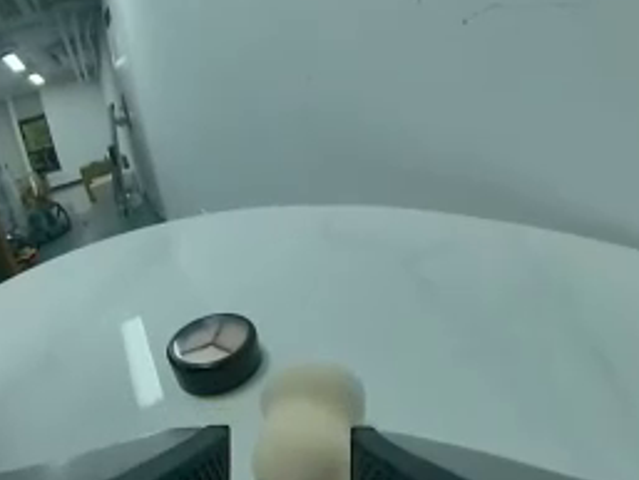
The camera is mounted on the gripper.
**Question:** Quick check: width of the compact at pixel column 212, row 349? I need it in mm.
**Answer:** 44 mm

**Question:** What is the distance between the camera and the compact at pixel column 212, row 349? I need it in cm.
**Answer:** 18.1 cm

